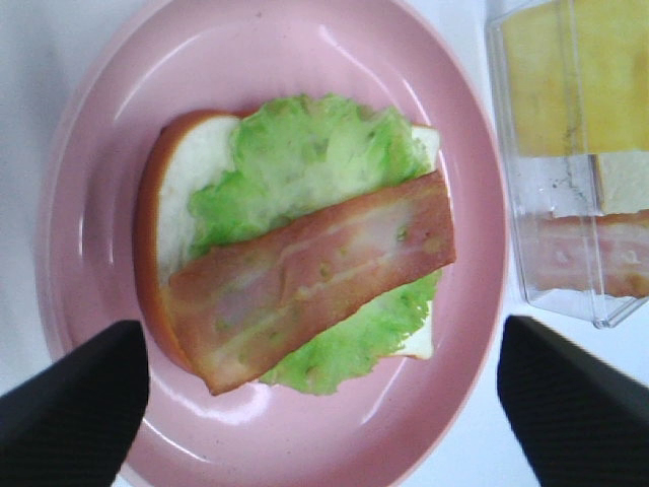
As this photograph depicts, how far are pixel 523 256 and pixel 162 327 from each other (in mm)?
229

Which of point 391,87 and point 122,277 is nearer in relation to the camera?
point 122,277

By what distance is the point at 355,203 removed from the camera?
19.6cm

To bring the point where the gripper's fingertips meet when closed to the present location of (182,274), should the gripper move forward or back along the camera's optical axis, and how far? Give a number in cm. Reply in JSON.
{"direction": "forward", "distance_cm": 3.9}

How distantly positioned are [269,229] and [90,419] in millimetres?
95

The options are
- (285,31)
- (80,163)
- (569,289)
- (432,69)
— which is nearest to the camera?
(80,163)

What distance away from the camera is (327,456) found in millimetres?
215

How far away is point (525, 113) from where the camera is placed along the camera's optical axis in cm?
28.6

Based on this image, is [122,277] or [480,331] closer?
[122,277]

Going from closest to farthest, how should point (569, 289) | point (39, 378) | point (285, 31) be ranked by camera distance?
point (39, 378), point (285, 31), point (569, 289)

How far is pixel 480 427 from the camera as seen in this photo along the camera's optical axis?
29.4 centimetres

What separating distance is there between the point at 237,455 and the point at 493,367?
17.2cm

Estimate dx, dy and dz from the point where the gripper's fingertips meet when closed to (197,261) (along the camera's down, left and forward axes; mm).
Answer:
(-19, 40, 41)

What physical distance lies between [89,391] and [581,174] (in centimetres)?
25.5

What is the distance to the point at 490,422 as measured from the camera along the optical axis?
299 millimetres

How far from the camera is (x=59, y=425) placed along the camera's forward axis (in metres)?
0.083

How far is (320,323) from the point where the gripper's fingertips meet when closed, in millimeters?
65

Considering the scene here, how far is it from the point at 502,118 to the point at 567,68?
48mm

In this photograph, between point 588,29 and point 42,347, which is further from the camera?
point 588,29

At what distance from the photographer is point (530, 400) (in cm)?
10.6

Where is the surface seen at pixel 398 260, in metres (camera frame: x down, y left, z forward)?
(0.016, -0.031, 0.208)

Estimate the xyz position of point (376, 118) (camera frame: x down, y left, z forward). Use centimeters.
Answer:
(-4.2, -2.2, 20.4)

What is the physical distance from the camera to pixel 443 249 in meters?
0.216

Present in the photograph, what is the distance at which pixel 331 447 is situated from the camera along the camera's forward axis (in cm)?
21.7

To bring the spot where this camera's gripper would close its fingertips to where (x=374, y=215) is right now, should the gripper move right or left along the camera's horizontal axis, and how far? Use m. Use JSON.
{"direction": "right", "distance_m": 0.021}

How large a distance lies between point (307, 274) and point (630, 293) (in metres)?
0.182

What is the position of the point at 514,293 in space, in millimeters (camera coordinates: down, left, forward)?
(45, -120, 315)
